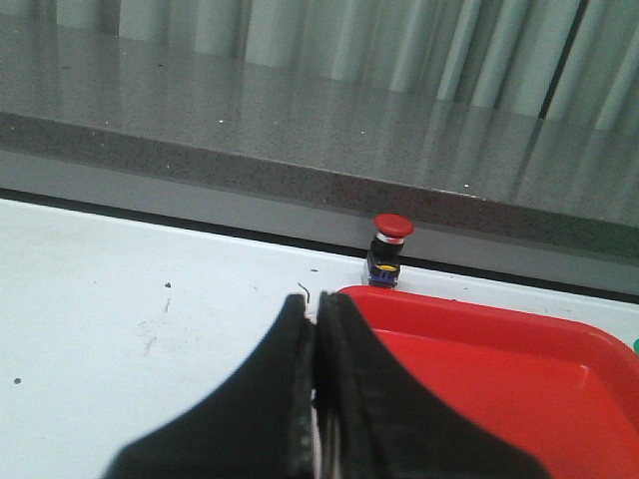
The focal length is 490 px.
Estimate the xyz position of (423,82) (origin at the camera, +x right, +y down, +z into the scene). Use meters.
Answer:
(0.246, -0.322, 1.171)

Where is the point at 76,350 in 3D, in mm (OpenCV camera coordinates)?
(-174, 95, 352)

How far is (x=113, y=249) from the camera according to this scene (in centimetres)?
48.2

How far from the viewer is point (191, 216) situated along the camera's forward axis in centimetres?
55.1

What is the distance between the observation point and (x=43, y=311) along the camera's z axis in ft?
1.26

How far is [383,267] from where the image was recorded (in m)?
0.47

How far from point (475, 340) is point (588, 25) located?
3.097 ft

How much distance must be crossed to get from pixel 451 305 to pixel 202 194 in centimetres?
28.6

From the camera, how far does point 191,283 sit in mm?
453

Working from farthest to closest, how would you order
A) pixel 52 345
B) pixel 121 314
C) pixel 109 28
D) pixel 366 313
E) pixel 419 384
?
pixel 109 28 → pixel 366 313 → pixel 121 314 → pixel 52 345 → pixel 419 384

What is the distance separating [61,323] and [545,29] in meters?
1.10

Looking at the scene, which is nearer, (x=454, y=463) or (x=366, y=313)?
(x=454, y=463)

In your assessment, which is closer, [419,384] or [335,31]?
[419,384]

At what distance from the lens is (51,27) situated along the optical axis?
1.03 metres

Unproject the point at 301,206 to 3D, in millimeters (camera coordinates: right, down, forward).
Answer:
(-21, -12, 540)

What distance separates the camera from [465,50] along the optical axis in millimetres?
1118

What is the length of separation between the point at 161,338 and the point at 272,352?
1.041 ft

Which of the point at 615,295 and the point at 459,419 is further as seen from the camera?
the point at 615,295

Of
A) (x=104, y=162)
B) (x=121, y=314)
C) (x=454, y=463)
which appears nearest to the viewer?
(x=454, y=463)

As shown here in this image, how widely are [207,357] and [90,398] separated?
82mm

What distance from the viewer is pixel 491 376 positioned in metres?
0.41

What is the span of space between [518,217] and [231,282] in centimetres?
31.4

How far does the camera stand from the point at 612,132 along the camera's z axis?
3.775 feet
